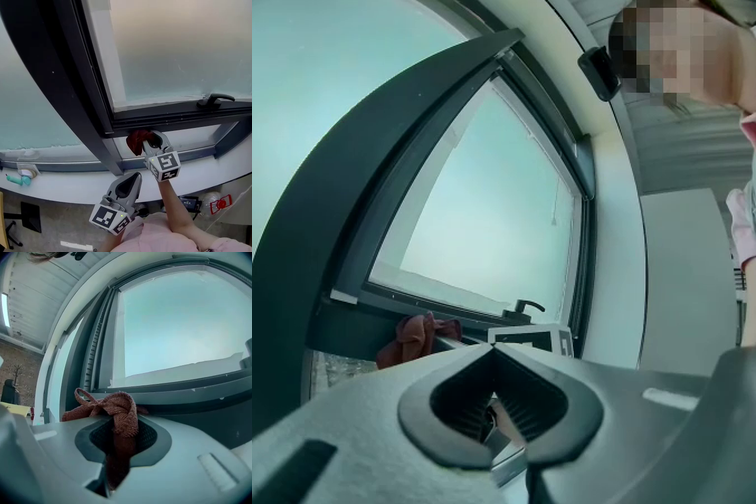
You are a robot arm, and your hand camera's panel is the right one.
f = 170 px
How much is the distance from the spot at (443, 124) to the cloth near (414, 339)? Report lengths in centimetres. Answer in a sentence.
As the crow flies, the spot at (443, 124) to the cloth near (414, 339) is 34.7 centimeters.
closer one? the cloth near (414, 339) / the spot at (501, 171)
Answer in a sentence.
In the depth comparison of the cloth near (414, 339) and the spot at (501, 171), the closer one is the cloth near (414, 339).
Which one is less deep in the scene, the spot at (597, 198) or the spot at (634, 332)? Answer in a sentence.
Of the spot at (597, 198) and the spot at (634, 332), the shallower in depth is the spot at (634, 332).
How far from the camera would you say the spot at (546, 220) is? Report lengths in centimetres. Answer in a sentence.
By my estimate, the spot at (546, 220) is 68.5 centimeters from the camera.
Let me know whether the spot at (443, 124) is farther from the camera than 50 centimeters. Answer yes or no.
No.
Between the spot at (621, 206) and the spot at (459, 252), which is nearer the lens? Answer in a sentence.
Between the spot at (459, 252) and the spot at (621, 206), the one that comes first in depth is the spot at (459, 252).
